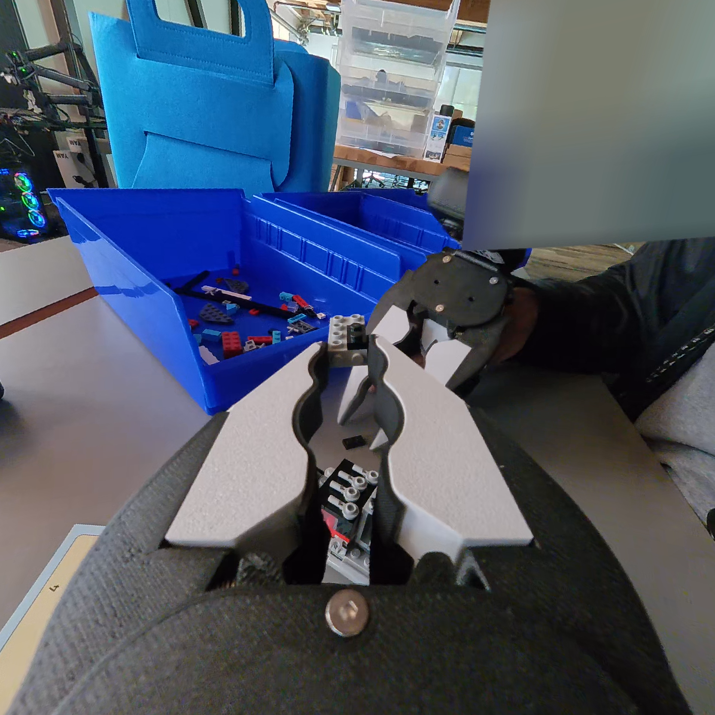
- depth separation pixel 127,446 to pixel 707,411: 5.1 centimetres
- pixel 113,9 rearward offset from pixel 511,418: 386.1 centimetres
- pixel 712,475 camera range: 25.6 centimetres
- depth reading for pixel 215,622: 4.6 centimetres
